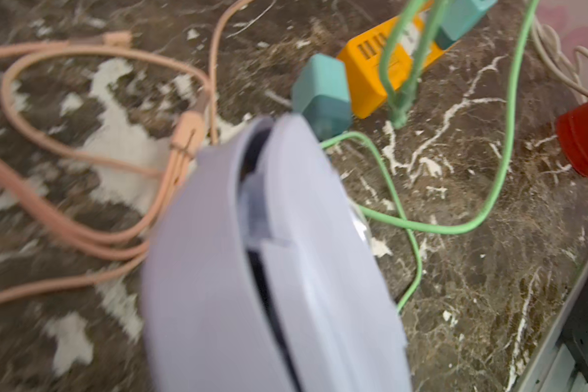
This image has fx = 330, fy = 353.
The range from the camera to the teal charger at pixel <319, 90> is 20.7 cm.
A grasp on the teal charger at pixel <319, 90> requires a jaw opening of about 4.1 cm.
